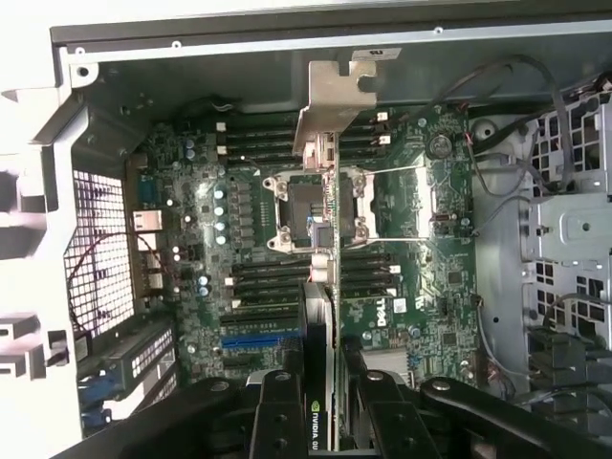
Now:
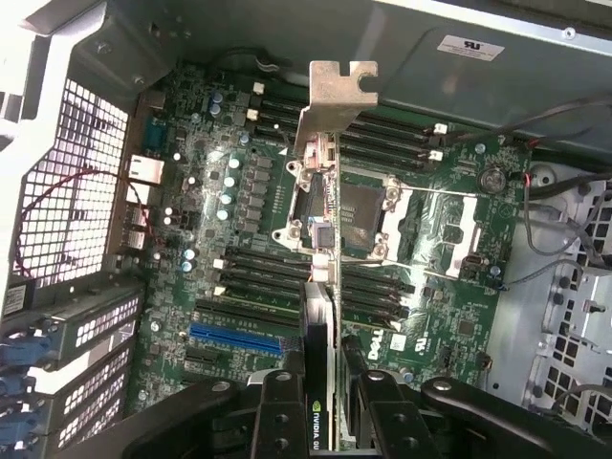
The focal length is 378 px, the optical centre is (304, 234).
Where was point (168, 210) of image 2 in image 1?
[175, 249]
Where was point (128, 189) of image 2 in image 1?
[138, 241]
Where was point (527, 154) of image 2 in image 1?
[464, 115]
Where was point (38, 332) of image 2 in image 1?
[102, 372]
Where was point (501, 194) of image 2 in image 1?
[451, 155]
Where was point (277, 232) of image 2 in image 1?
[271, 241]
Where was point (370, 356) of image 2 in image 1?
[379, 324]
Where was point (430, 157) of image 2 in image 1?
[380, 142]
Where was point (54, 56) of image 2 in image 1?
[59, 158]
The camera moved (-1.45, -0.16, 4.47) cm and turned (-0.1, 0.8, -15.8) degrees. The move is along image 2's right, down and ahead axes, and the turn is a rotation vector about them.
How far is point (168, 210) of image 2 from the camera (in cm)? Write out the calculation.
In image 1: (175, 249)
Lens distortion: small
With the camera's turn undone = (175, 249) rotated by (0.1, -0.8, 15.8) degrees = (170, 212)
Shift in x = 170 - 168 = 2 px, too small to triangulate
Depth by eye ≈ 28.8 cm
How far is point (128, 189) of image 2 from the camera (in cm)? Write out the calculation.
In image 1: (138, 241)
Lens distortion: small
With the camera's turn undone = (138, 241) rotated by (0.1, -0.8, 15.8) degrees = (136, 194)
Shift in x = 136 - 128 = 8 px, too small to triangulate
Depth by eye ≈ 27.0 cm
